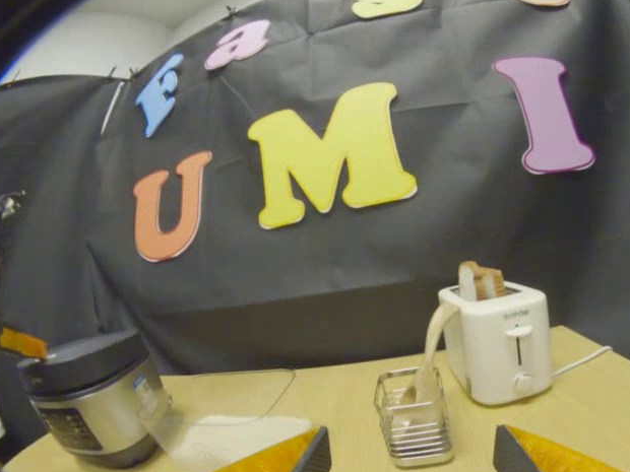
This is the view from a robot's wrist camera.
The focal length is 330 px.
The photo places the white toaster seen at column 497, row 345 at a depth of 35 cm.
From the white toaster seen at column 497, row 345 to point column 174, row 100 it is 115 cm.
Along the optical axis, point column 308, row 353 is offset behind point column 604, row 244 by 23 cm.
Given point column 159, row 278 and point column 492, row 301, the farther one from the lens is point column 159, row 278.
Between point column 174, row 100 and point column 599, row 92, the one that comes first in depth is point column 599, row 92.
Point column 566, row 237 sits 51 cm from the camera.
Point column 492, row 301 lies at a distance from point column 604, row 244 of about 35 cm.
